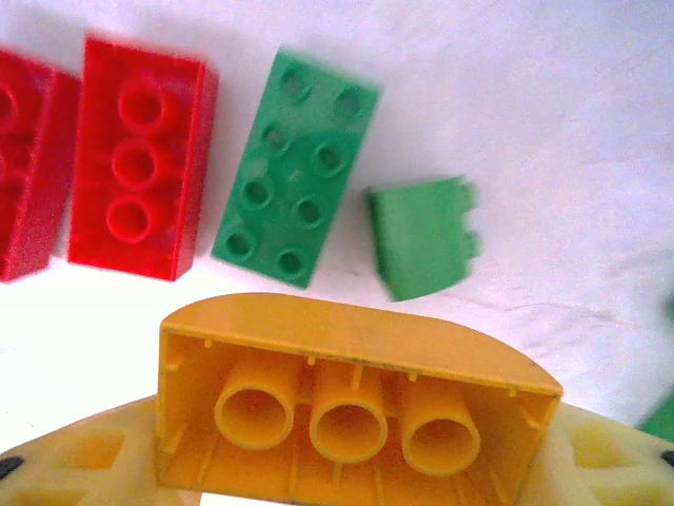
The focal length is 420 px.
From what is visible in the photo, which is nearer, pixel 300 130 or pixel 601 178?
pixel 300 130

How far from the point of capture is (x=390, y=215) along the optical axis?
11.9 centimetres

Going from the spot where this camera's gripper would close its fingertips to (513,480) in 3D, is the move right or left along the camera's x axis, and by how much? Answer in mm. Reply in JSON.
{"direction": "right", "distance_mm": 30}

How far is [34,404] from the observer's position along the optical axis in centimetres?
15.2

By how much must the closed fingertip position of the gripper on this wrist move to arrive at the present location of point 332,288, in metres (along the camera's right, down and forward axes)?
(-0.001, -0.023, 0.054)

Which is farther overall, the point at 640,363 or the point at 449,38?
the point at 640,363

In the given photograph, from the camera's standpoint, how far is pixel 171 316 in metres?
0.066

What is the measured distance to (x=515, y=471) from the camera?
0.071 m

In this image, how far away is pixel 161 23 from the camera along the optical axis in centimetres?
12.8

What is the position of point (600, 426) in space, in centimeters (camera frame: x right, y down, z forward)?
(4.6, 3.0, 7.1)

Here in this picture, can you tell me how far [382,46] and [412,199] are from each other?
5.3 cm

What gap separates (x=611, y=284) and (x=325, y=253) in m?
0.105

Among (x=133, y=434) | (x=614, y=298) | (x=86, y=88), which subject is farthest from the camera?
(x=614, y=298)

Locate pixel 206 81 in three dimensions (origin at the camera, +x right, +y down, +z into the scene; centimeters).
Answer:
(-3.5, -4.8, 11.4)

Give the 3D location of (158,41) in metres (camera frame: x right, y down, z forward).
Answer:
(-0.055, -0.067, 0.129)

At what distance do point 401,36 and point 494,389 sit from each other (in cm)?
11.1

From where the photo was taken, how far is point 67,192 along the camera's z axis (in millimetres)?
134

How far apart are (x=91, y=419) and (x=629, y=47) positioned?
18.2 centimetres

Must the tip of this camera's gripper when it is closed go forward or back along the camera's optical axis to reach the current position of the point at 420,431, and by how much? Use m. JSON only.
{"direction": "back", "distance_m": 0.023}

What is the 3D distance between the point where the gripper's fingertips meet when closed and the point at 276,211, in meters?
0.059

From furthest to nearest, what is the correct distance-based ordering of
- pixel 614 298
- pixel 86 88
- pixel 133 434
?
pixel 614 298 > pixel 86 88 > pixel 133 434

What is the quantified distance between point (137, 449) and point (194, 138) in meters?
0.080

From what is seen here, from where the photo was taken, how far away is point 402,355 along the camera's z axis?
6.4cm

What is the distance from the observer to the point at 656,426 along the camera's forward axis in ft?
0.515

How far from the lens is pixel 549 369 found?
0.514ft

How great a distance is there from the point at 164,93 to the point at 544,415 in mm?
117
